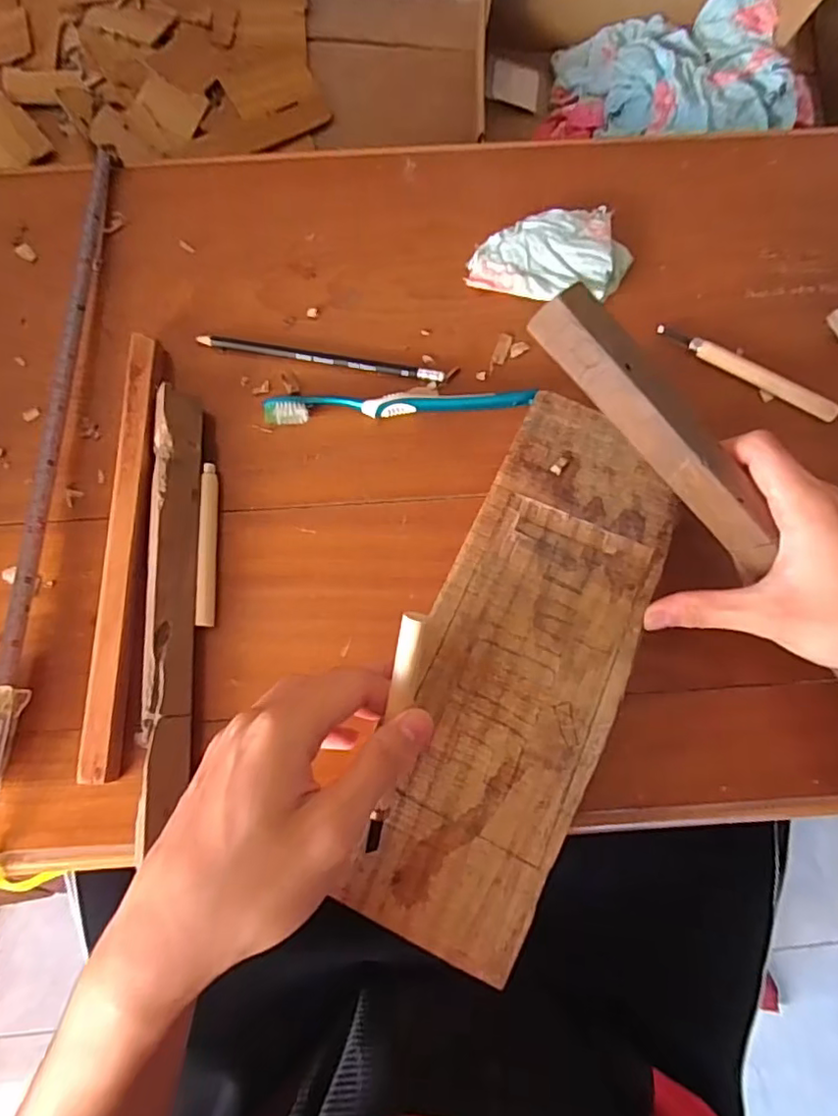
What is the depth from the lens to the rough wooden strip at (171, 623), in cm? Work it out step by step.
Edges: (168, 383), (146, 851)
Real size across the line of sight: about 28.5 cm
Apparent size = sqrt((168 - 146)^2 + (851 - 383)^2) = 469 px
Focal length: about 590 px
Distance = focal length * real size / apparent size = 590 * 28.5 / 469 = 35.9 cm
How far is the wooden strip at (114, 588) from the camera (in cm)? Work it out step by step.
Edges: (148, 337), (97, 785)
Real size across the line of sight: about 28.1 cm
Apparent size = sqrt((148 - 97)^2 + (785 - 337)^2) = 451 px
Distance = focal length * real size / apparent size = 590 * 28.1 / 451 = 36.8 cm
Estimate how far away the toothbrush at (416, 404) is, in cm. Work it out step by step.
Edges: (264, 413), (536, 392)
Real size across the line of sight: about 18.3 cm
Apparent size = sqrt((536 - 264)^2 + (413 - 392)^2) = 273 px
Distance = focal length * real size / apparent size = 590 * 18.3 / 273 = 39.5 cm
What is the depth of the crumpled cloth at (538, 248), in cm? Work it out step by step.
Edges: (468, 260), (633, 260)
Real size across the line of sight: about 11.8 cm
Apparent size = 633 - 468 = 165 px
Distance = focal length * real size / apparent size = 590 * 11.8 / 165 = 42.2 cm
